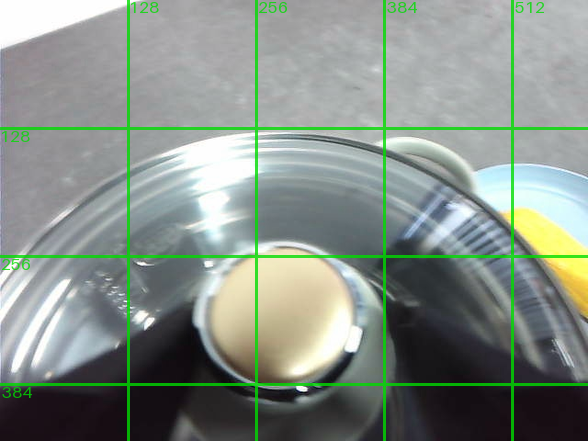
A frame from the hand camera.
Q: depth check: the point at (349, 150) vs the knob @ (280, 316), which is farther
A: point at (349, 150)
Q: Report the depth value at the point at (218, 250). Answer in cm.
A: 22
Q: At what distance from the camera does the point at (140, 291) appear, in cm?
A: 20
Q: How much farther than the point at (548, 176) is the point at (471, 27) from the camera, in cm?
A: 14
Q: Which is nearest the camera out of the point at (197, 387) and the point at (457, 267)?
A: point at (197, 387)
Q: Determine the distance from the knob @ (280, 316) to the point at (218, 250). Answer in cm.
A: 11
